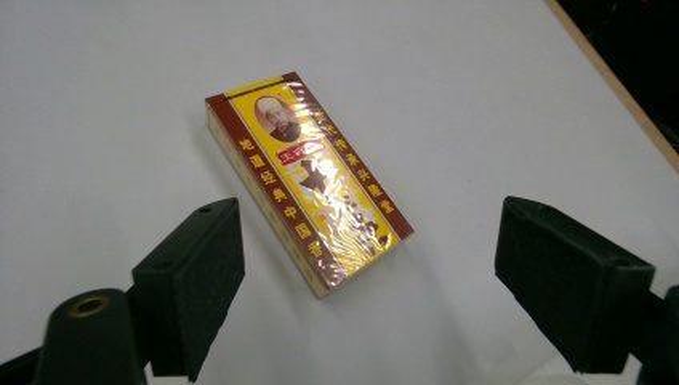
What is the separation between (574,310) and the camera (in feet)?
0.225

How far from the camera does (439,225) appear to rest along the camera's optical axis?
0.730 feet

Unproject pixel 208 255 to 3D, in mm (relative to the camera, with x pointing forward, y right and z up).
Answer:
(73, -27, -13)

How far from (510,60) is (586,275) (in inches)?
12.81

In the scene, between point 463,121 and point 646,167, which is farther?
point 646,167

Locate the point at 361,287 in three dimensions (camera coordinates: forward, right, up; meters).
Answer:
(0.189, 0.012, -0.052)

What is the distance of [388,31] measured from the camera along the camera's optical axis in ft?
0.976

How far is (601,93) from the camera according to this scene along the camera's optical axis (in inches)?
14.01

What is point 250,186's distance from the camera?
0.609 ft

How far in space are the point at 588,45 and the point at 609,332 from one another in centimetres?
50.0

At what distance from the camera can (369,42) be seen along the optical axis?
283 millimetres

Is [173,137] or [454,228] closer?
[173,137]

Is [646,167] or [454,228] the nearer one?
[454,228]

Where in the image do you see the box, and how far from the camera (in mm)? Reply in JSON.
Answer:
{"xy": [309, 180], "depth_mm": 181}

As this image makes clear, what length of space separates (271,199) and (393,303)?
0.087m

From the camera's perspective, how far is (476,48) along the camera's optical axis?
32.5 cm

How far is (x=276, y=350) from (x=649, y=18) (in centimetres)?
203.6

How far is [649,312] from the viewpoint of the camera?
0.062m
